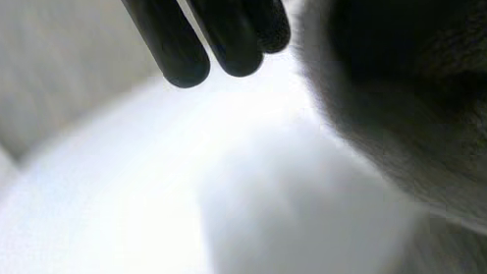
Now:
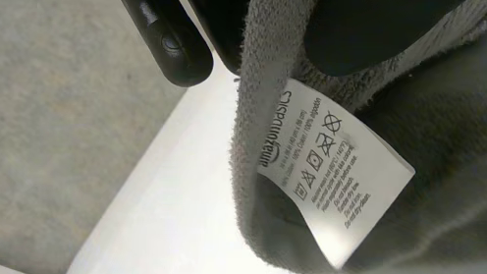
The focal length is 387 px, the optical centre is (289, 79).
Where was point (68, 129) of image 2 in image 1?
[98, 16]
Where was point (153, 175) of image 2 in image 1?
[164, 102]
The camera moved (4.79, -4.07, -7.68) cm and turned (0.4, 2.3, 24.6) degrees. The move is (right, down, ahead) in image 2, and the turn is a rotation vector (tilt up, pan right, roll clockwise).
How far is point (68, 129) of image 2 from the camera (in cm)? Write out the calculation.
Match in image 1: (98, 16)
Lens distortion: small
Corrected for the turn = (98, 16) rotated by (-0.4, -2.3, -24.6) degrees = (70, 108)
Shift in y = 108 − 129 = -21 px
Pixels from centre = 108 − 79 = 29 px
Depth = (focal length × move down − pixels from centre × move ahead) ÷ shift = (387 × (-4.07) − 29 × (-7.68)) ÷ (-21) = (-1575.09 − (-222.72)) ÷ (-21) = -1352.37 ÷ (-21) = 64.4 cm
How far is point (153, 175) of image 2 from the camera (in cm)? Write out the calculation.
Match in image 1: (164, 102)
Lens distortion: small
Corrected for the turn = (164, 102) rotated by (-0.4, -2.3, -24.6) degrees = (169, 159)
Shift in x = 169 − 153 = 16 px
Pixels from centre = 169 − 289 = -120 px
Depth = (focal length × move right − pixels from centre × move ahead) ÷ shift = (387 × 4.79 − (-120) × (-7.68)) ÷ 16 = (1853.73 − 921.6) ÷ 16 = 932.13 ÷ 16 = 58.3 cm
